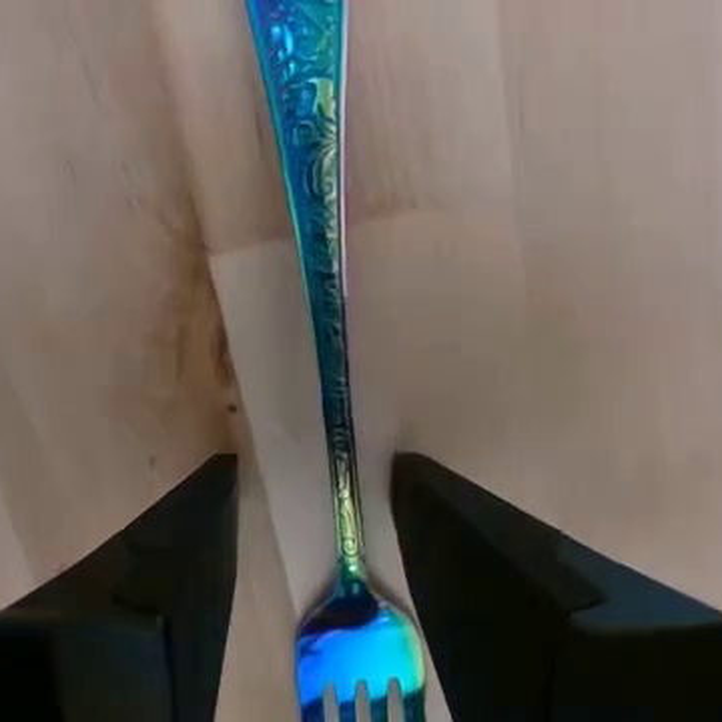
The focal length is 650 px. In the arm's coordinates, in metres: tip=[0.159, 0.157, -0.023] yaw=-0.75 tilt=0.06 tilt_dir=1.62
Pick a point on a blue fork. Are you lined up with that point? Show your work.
Blue fork: pixel (331, 345)
Where the gripper would land: (328, 475)
Offset right in the picture ~ -0.001 m
Offset up in the picture ~ 0.026 m
Picture right, in the arm's axes = (cos(yaw), sin(yaw)) = (cos(-0.75), sin(-0.75)) = (0.732, -0.682)
Picture up, in the arm's axes = (-sin(yaw), cos(yaw)) = (0.682, 0.732)
Move = offset right * picture right + offset up * picture up = -0.001 * (0.732, -0.682) + 0.026 * (0.682, 0.732) = (0.017, 0.020) m
Target = tip + move = (0.159, 0.157) + (0.017, 0.020) = (0.176, 0.177) m
Distance to move = sqrt(0.017**2 + 0.020**2) = 0.026 m
Lined up (within 0.02 m)? 0.026 >= 0.02, so no
